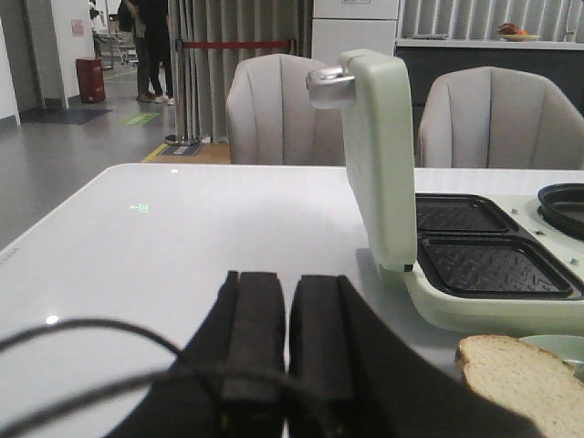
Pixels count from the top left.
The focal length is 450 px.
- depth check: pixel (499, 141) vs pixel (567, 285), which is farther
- pixel (499, 141)
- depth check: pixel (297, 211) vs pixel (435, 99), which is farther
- pixel (435, 99)
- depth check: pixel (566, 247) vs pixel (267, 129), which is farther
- pixel (267, 129)
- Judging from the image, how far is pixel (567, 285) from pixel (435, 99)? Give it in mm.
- about 1016 mm
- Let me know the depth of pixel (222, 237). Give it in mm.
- about 605 mm
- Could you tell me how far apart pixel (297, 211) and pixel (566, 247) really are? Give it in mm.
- about 361 mm
